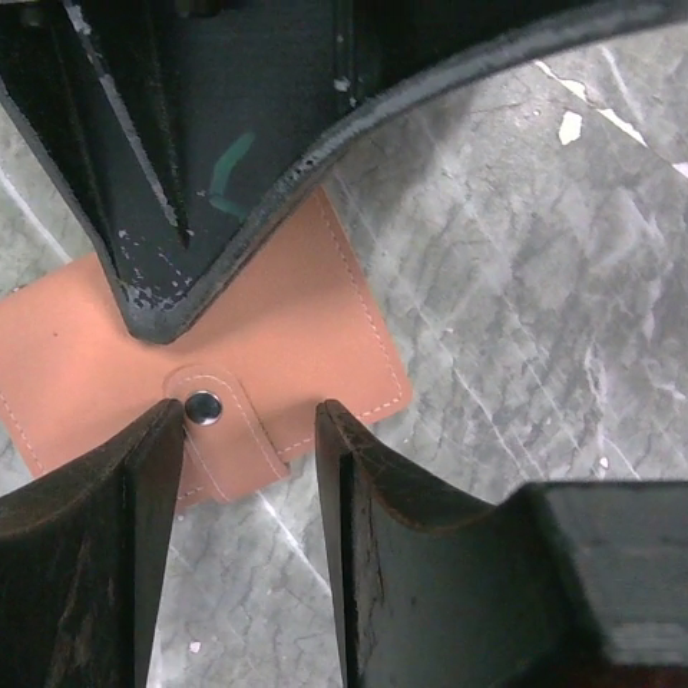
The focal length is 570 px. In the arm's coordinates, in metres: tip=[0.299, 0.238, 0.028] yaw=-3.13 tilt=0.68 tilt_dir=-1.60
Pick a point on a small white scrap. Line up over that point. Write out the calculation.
Small white scrap: pixel (571, 128)
Where the gripper would land: (257, 403)
Gap right in the image ≈ 0.091 m
Gap up in the image ≈ 0.075 m
Image right, in the arm's axes = (cos(yaw), sin(yaw)) = (cos(-3.13), sin(-3.13)) = (-1.000, -0.012)
Image up, in the arm's axes = (-sin(yaw), cos(yaw)) = (0.012, -1.000)
Move = gap right · image right + gap up · image up = 0.091 · (-1.000, -0.012) + 0.075 · (0.012, -1.000) = (-0.090, -0.076) m
New position = tip + move = (0.299, 0.238) + (-0.090, -0.076) = (0.209, 0.162) m
Distance to move = √((-0.090)² + (-0.076)²) = 0.118 m
Lined up before the move (within 0.02 m)? 0.118 ≥ 0.02, so no
